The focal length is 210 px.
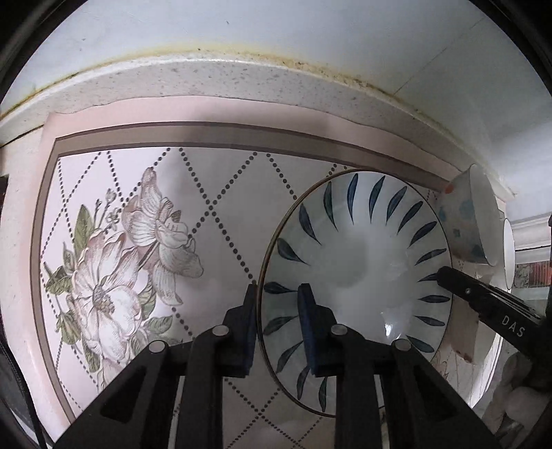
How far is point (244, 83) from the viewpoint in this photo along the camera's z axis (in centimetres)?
14.2

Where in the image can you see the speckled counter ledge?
(242, 79)

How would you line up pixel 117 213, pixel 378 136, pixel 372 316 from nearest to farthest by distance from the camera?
1. pixel 117 213
2. pixel 372 316
3. pixel 378 136

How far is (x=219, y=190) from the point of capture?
0.447ft

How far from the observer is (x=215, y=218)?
5.23 inches

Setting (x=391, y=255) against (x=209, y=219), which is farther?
(x=391, y=255)

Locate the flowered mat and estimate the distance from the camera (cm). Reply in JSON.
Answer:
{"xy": [138, 214], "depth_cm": 12.1}

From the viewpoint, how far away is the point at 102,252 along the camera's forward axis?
11.0cm

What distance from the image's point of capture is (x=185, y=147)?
0.135 meters

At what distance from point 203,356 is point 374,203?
0.147m

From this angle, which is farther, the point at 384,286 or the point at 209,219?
the point at 384,286

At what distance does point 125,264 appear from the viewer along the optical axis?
0.114 m

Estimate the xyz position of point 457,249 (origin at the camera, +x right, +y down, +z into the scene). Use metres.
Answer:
(0.192, 0.017, 0.164)

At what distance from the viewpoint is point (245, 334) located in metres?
0.077

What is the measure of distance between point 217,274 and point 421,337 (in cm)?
17.7

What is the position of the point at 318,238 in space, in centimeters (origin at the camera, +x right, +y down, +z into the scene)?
(2.8, 0.3, 13.9)

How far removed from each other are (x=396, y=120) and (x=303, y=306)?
203mm

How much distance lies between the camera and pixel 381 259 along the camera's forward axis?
0.154 metres

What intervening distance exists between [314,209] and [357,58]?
14.4 centimetres
